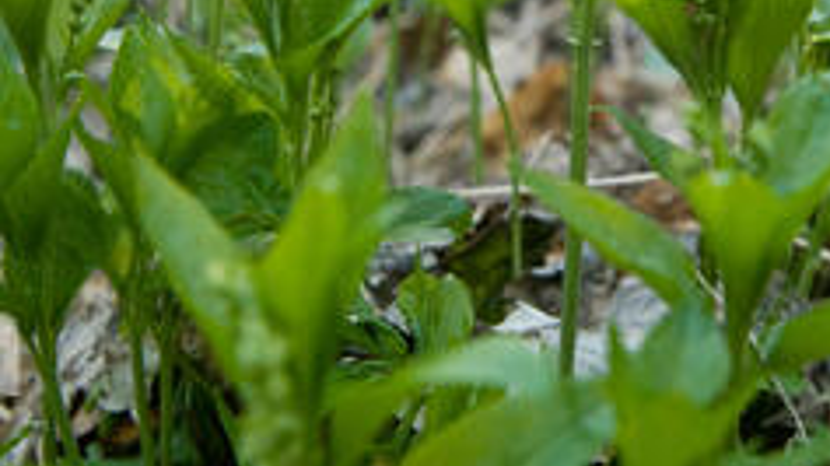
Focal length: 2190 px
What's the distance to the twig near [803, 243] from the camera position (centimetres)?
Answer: approximately 55.4 centimetres
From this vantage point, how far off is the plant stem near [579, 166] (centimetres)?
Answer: approximately 48.7 centimetres
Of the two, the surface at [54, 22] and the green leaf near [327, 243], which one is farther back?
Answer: the surface at [54, 22]
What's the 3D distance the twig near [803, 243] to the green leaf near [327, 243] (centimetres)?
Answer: approximately 20.6 centimetres
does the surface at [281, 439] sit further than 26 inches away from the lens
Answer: no
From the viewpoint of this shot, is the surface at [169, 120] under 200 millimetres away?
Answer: no
